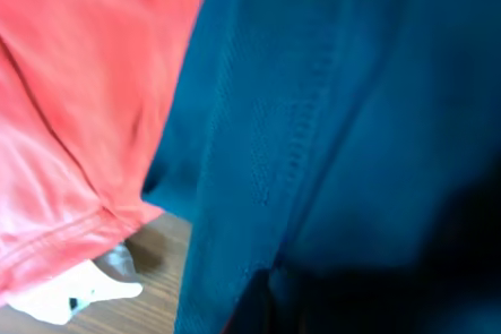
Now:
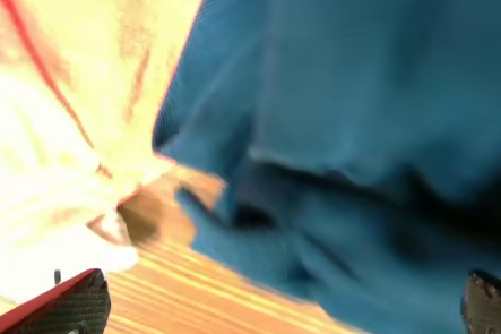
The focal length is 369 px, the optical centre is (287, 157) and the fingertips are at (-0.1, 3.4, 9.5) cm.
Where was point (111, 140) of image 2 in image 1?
[111, 185]
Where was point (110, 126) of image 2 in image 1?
[110, 173]
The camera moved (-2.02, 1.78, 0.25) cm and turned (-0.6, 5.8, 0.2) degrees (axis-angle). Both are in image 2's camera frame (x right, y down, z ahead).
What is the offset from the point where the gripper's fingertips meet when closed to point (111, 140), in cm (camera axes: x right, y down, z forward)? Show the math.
Same point in image 1: (111, 185)
Lens distortion: small
Corrected for the turn = (111, 185) rotated by (0.6, -5.8, -0.2) degrees = (63, 183)
Disparity in x = 63 - 111 = -48 px
Pixels from centre = 63 - 287 = -224 px
Depth = (focal length · move right - pixels from centre · move ahead) / disparity = (369 · (-2.02) - (-224) · 0.25) / (-48) = (-745.38 - (-56)) / (-48) = -689.38 / (-48) = 14.4 cm
Right of the camera = (x - centre x) · depth / focal length = (111 - 287) · 14.4 / 369 = -6.9 cm
Down from the camera = (y - centre y) · depth / focal length = (140 - 157) · 14.4 / 369 = -0.7 cm
Offset = (right, down, depth) - fingertips = (-6.9, -0.7, 14.4) - (-0.1, 3.4, 9.5) = (-6.8, -4.1, 4.9) cm
Between the fingers? no
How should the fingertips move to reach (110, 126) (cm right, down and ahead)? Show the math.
Same point in image 1: (110, 173)
Lens distortion: small
Corrected for the turn = (110, 173) rotated by (0.6, -5.8, -0.2) degrees = (62, 171)
Disparity in x = 62 - 110 = -48 px
Pixels from centre = 62 - 287 = -225 px
Depth = (focal length · move right - pixels from centre · move ahead) / disparity = (369 · (-2.02) - (-225) · 0.25) / (-48) = (-745.38 - (-56.25)) / (-48) = -689.13 / (-48) = 14.4 cm
Right of the camera = (x - centre x) · depth / focal length = (110 - 287) · 14.4 / 369 = -6.9 cm
Down from the camera = (y - centre y) · depth / focal length = (126 - 157) · 14.4 / 369 = -1.2 cm
Offset = (right, down, depth) - fingertips = (-6.9, -1.2, 14.4) - (-0.1, 3.4, 9.5) = (-6.8, -4.6, 4.9) cm
Between the fingers? no
